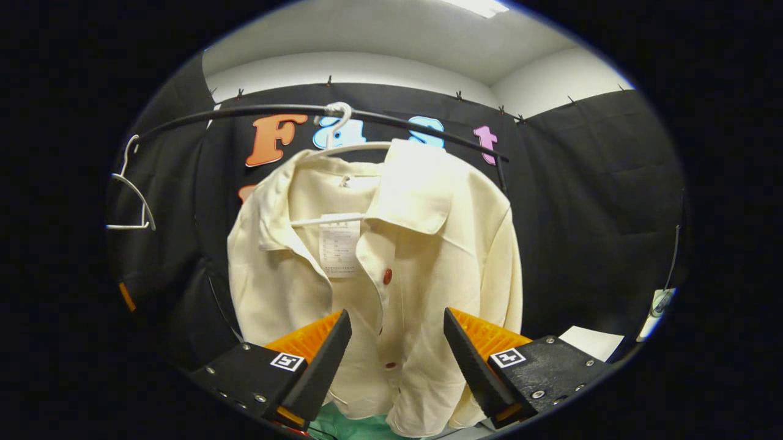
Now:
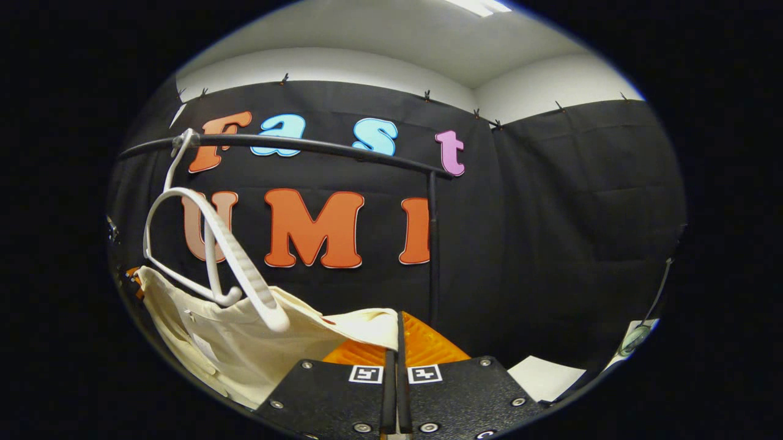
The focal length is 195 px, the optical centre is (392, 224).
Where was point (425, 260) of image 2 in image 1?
hidden
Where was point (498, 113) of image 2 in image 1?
[519, 109]
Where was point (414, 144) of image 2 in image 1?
[458, 138]
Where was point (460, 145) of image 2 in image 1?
[494, 138]
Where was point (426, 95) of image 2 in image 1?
[457, 95]
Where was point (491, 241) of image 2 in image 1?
[529, 223]
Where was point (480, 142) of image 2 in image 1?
[509, 135]
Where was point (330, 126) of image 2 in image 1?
[386, 124]
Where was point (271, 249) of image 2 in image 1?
hidden
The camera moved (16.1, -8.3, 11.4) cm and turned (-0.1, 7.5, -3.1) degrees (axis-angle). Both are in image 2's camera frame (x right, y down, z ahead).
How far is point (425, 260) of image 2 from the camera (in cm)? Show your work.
Match in image 1: hidden, so can't triangulate
Estimated depth ≈ 87.3 cm
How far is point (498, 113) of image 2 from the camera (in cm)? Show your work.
Match in image 1: (519, 109)
Lens distortion: too large to triangulate
Estimated depth ≈ 160.8 cm
